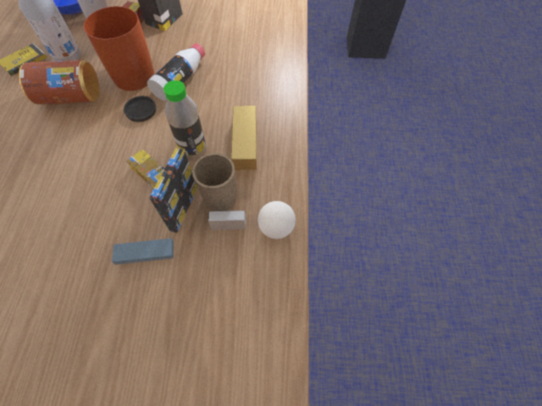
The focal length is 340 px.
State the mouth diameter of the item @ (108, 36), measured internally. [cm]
9
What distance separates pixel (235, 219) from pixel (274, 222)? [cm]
6
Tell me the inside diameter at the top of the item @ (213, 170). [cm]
5
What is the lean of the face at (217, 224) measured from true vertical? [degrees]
1
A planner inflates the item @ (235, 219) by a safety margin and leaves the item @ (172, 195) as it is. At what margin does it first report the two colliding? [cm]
4
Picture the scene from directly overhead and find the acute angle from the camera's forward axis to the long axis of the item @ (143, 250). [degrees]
82
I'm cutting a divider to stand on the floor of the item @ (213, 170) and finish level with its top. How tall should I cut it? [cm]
8
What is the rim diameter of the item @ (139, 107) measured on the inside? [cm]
5
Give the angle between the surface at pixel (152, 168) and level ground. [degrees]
0
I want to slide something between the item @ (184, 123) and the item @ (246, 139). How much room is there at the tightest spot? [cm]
5
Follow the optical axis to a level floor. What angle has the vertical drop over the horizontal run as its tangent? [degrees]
61
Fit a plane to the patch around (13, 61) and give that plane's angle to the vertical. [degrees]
90
